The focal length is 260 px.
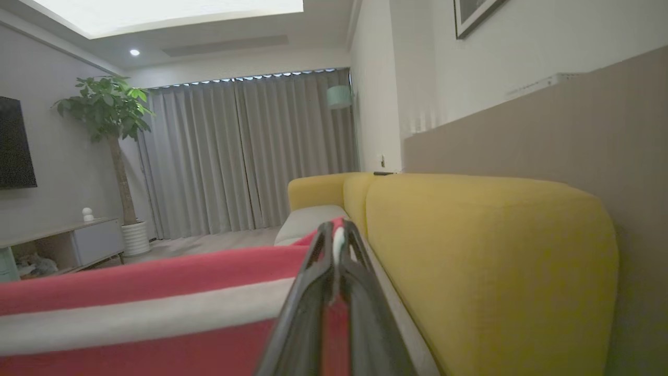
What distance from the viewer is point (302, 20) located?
2737mm

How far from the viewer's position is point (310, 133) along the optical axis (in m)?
3.494

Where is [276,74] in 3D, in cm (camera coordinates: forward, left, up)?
(336.3, 75.3, 176.6)

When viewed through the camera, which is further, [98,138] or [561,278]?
[98,138]

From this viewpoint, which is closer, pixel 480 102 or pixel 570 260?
pixel 570 260

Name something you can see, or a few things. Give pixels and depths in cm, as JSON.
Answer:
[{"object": "potted plant", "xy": [112, 104], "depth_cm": 251.1}, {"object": "yellow-backed sofa", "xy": [469, 250], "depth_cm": 48.6}]

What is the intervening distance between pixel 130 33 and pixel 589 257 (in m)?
3.862

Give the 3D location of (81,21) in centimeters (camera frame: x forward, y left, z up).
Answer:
(223.2, 235.6, 174.4)

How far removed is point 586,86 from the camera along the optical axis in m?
0.513

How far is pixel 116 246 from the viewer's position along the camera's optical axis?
242.5 cm

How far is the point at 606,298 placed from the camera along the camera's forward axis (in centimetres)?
46.6

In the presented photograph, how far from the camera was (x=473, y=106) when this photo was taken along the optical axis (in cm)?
129.3

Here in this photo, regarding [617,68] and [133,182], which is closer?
[617,68]

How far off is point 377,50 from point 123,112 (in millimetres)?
2629

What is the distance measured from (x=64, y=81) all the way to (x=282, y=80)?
2245mm

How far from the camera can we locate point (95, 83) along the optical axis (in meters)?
2.477

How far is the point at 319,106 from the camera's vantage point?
11.351 feet

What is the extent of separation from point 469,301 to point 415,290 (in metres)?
0.267
